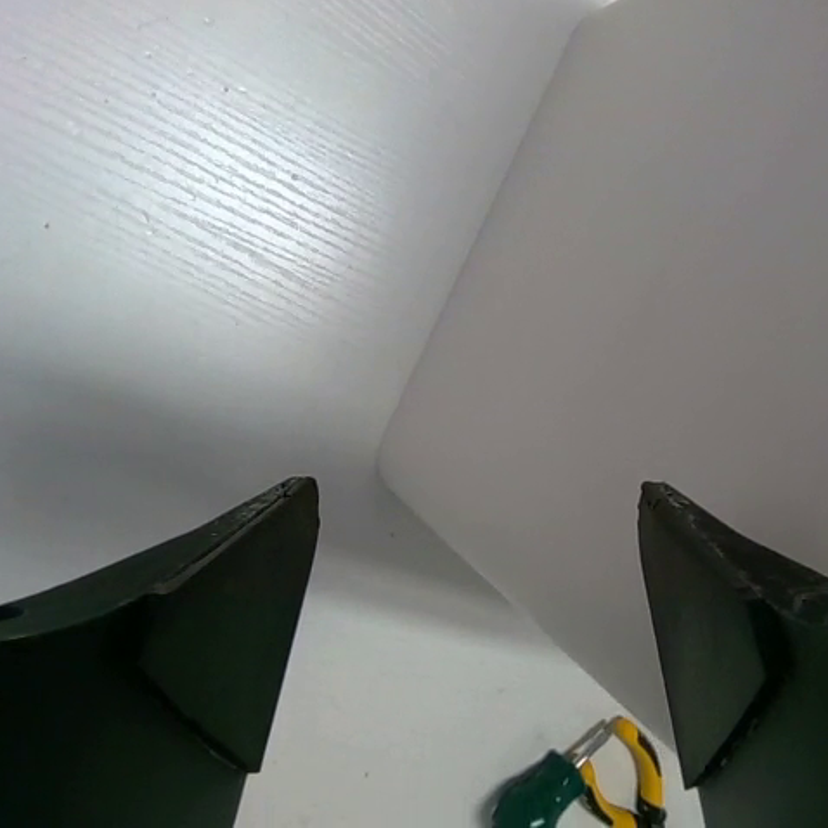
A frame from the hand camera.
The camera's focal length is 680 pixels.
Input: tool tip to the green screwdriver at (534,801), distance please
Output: 32.5 cm
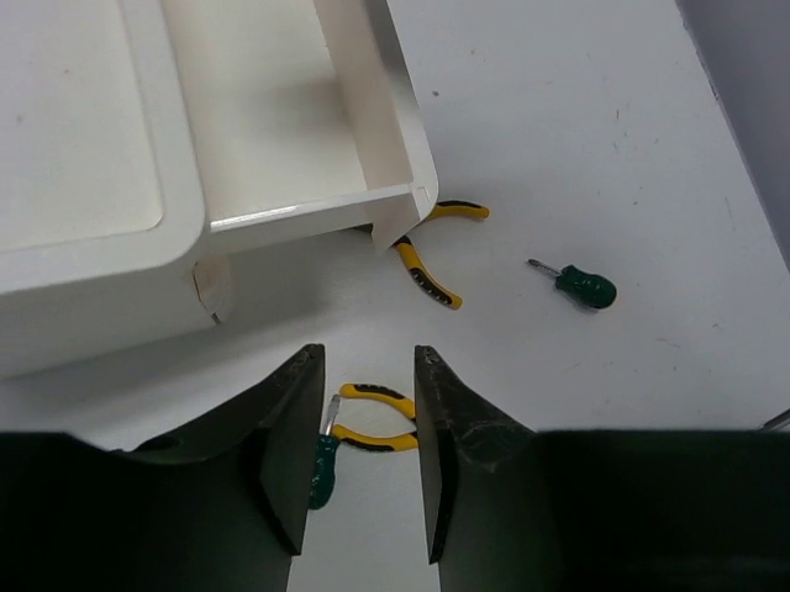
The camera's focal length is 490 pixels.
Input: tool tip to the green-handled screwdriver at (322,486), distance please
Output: 29.3 cm
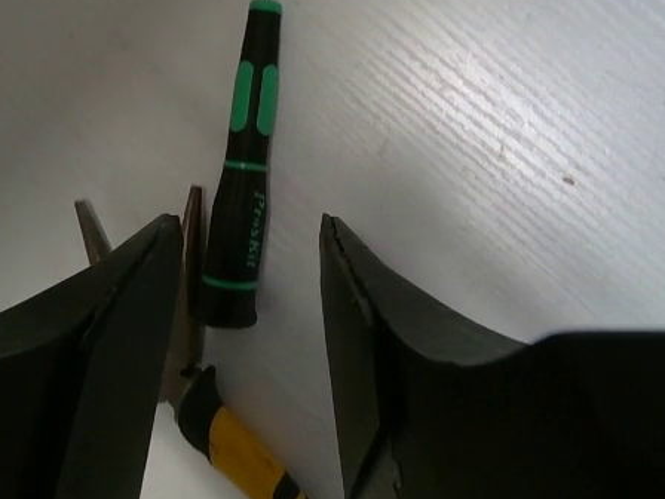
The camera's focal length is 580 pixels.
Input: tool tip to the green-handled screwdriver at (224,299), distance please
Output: 3.2 cm
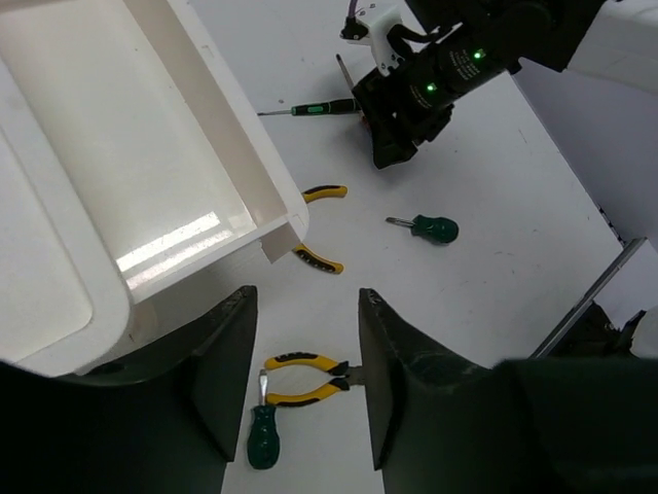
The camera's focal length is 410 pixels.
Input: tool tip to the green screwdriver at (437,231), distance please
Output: 41.0 cm
